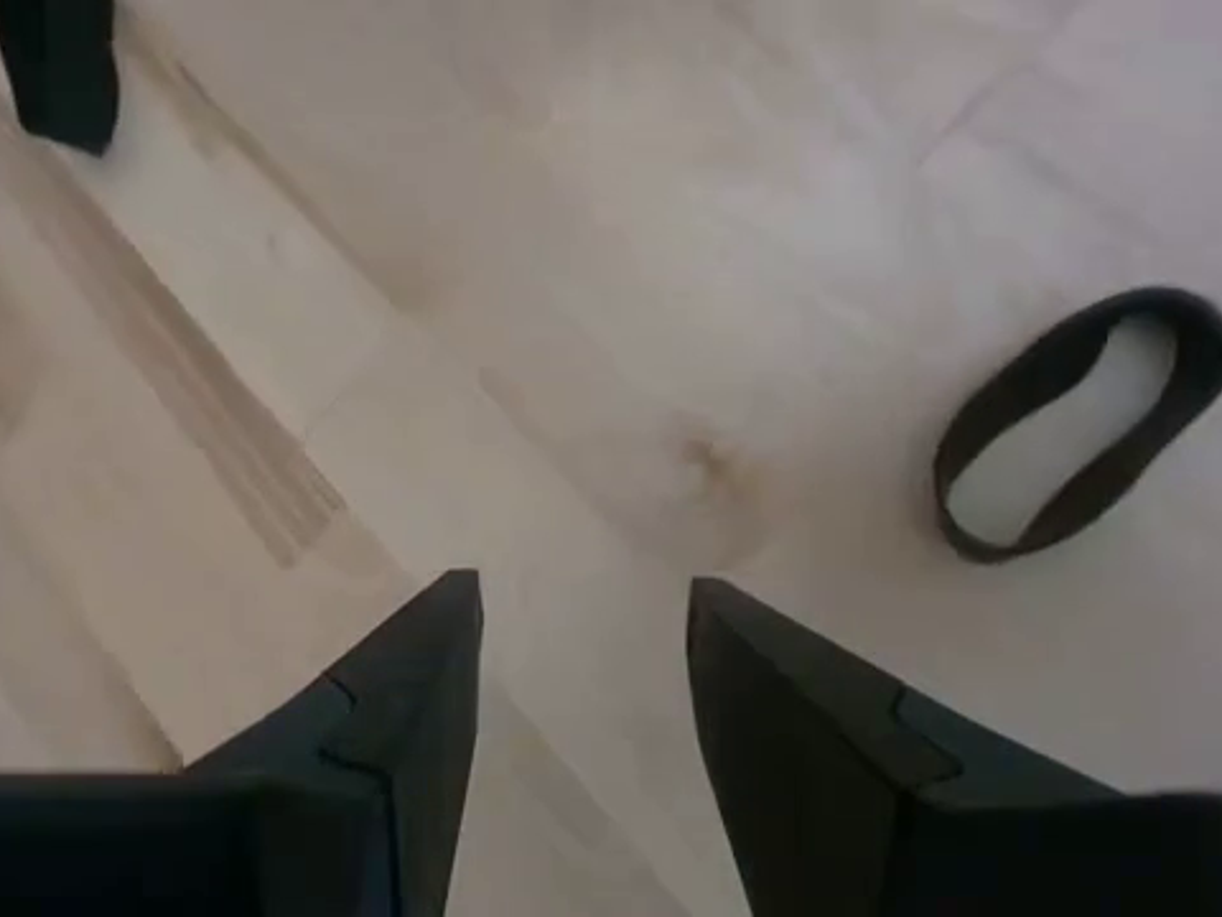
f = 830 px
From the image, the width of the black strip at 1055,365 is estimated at 27 mm.
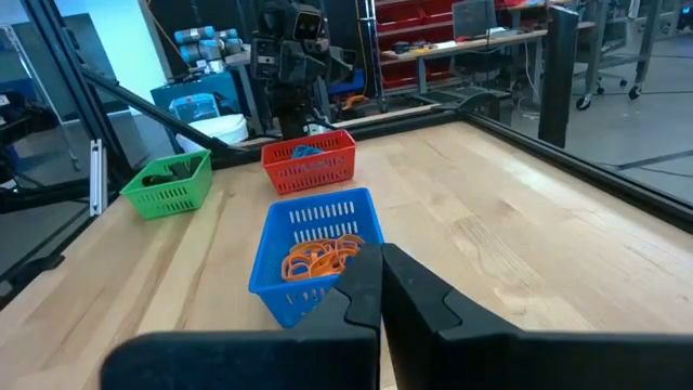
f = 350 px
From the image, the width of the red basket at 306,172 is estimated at 138 mm.
